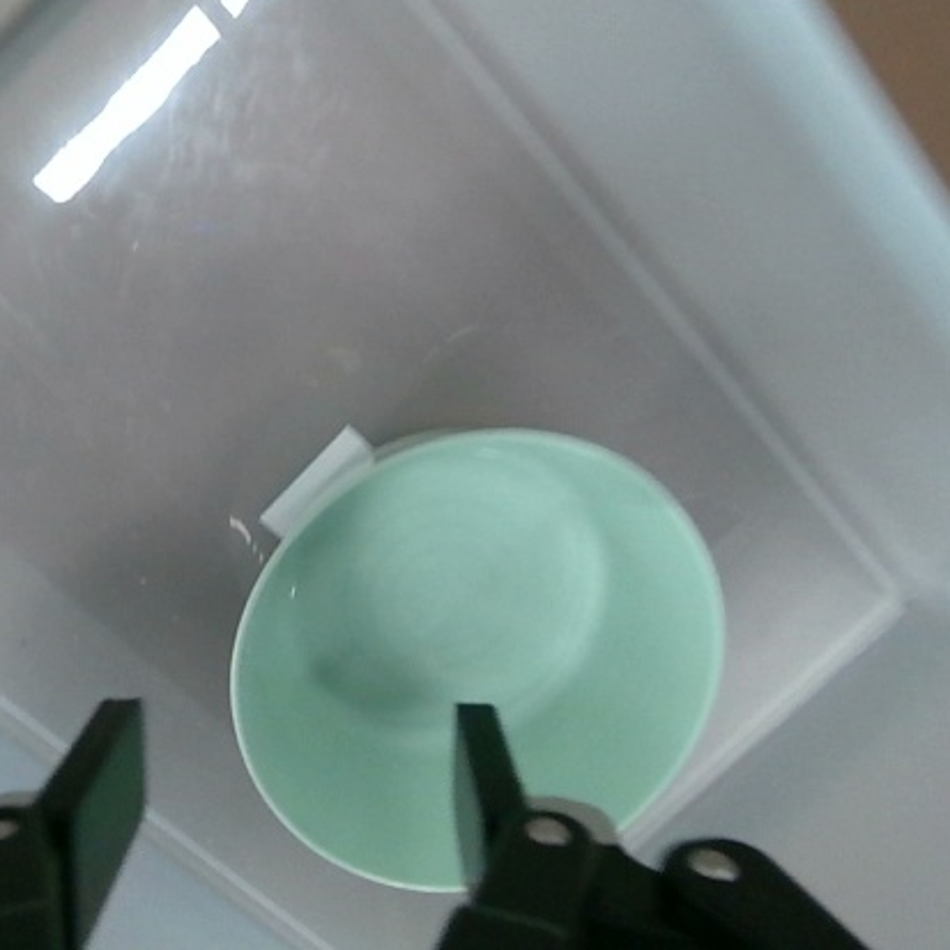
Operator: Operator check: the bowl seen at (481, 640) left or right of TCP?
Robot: right
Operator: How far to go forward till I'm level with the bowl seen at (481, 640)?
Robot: 9.7cm
